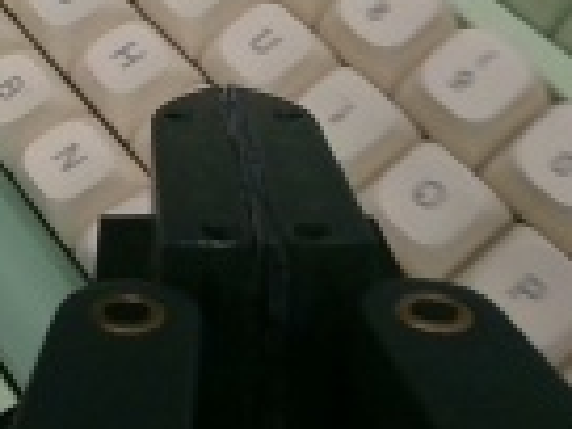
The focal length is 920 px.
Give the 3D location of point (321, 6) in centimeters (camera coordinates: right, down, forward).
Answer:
(0.6, -3.7, 16.0)

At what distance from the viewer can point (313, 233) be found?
75 mm

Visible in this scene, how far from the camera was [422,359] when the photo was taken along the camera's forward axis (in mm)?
65

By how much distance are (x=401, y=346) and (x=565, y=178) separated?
84 millimetres

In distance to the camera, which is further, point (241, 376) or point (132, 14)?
point (132, 14)

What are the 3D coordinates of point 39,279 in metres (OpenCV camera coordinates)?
(-0.038, 0.010, 0.139)

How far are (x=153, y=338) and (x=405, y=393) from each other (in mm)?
18

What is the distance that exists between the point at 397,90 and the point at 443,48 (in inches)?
0.40

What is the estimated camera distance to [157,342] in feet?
0.215

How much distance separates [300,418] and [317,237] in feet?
0.048

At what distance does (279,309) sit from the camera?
74 millimetres

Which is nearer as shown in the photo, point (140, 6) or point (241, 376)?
point (241, 376)

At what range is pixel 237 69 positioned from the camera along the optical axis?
0.507 ft

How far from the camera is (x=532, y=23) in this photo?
0.160 metres

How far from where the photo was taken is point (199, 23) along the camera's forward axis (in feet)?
0.524

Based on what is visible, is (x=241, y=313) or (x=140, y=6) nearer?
(x=241, y=313)

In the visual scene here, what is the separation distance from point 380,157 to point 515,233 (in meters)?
0.023

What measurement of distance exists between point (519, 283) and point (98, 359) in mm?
88

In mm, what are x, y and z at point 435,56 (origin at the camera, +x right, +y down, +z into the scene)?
(24, -26, 151)

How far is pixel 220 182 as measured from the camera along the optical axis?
8.3 cm

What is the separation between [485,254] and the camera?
0.465 feet
